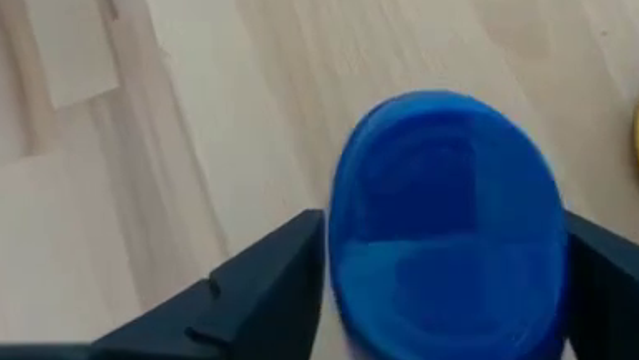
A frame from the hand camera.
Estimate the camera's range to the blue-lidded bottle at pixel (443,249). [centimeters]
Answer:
8.5
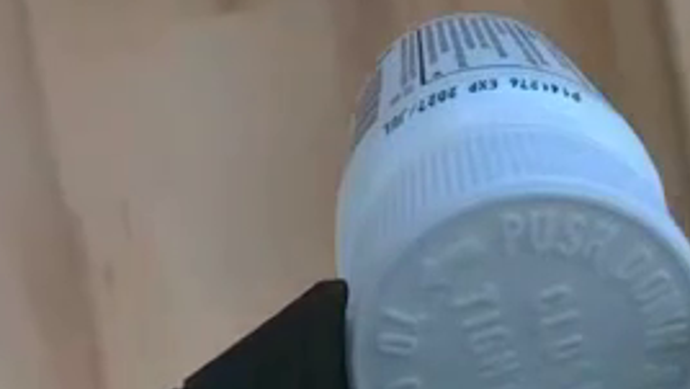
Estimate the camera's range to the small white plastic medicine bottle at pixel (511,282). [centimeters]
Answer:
8.9
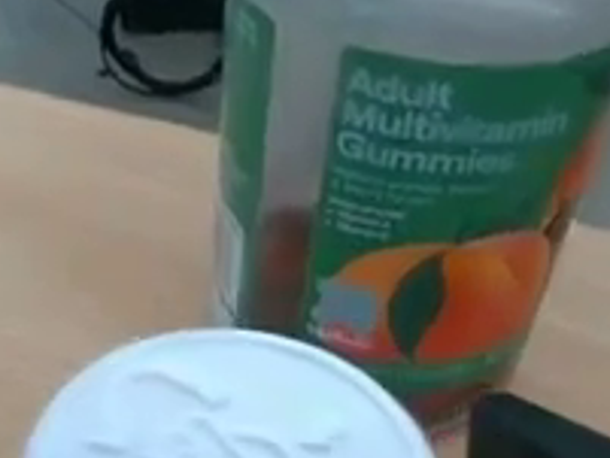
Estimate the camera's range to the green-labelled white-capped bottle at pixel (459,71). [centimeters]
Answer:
13.9
